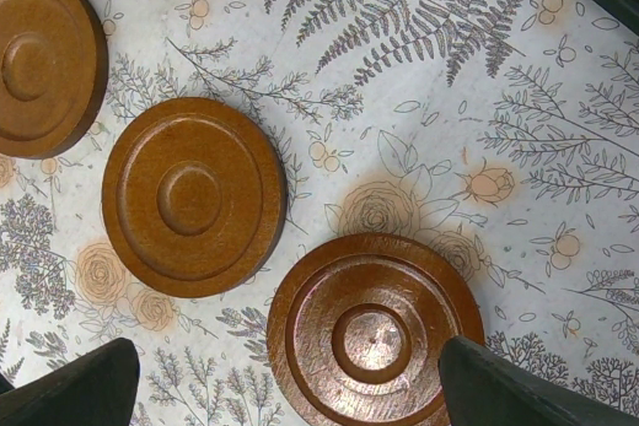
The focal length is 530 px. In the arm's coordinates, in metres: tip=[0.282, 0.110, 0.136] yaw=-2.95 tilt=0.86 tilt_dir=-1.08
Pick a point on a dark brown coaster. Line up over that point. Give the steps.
Dark brown coaster: pixel (375, 301)
Where the gripper would land: (372, 305)
Gap right in the image ~ 0.001 m
Gap up in the image ~ 0.002 m
Image right, in the arm's axes = (cos(yaw), sin(yaw)) = (cos(-2.95), sin(-2.95)) = (-0.982, -0.190)
Image up, in the arm's axes = (-sin(yaw), cos(yaw)) = (0.190, -0.982)
Move = gap right * image right + gap up * image up = 0.001 * (-0.982, -0.190) + 0.002 * (0.190, -0.982) = (-0.001, -0.002) m
Goal = tip + move = (0.282, 0.110) + (-0.001, -0.002) = (0.281, 0.108) m
Distance to move = sqrt((-0.001)**2 + (-0.002)**2) = 0.002 m
Already lined up (within 0.02 m)? 0.002 < 0.02, so yes
